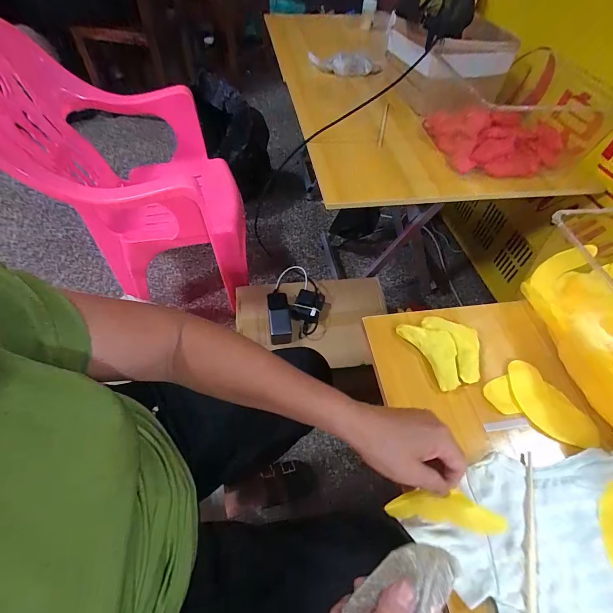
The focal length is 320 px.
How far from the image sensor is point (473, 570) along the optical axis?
1.039 feet

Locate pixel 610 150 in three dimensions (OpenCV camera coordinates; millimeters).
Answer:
(638, -328, 674)

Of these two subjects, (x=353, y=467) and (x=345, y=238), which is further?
(x=345, y=238)

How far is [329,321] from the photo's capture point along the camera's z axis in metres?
0.868

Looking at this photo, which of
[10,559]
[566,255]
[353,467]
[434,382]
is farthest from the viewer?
[353,467]

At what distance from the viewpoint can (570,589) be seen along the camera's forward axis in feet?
1.026

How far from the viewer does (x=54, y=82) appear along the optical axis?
2.808 feet

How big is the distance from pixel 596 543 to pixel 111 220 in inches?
41.78

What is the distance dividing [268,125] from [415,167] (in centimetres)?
85.2

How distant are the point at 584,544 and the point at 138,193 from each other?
2.838 feet

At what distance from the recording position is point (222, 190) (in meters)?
1.040

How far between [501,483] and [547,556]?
0.233ft

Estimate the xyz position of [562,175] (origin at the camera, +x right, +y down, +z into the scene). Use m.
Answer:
(0.533, -0.274, 0.670)

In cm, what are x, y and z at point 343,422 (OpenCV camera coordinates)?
(3.3, 10.4, 29.0)

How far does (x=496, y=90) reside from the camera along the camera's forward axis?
2.678 ft

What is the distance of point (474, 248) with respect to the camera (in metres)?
1.255

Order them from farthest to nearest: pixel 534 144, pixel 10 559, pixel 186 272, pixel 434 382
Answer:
pixel 186 272, pixel 534 144, pixel 434 382, pixel 10 559

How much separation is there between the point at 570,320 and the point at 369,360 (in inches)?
16.65

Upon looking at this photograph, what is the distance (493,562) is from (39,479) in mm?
401

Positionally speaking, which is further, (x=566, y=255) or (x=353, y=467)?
(x=353, y=467)

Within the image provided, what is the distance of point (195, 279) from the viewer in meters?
1.195

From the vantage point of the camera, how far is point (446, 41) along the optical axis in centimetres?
69.3

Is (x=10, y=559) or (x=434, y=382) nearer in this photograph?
(x=10, y=559)
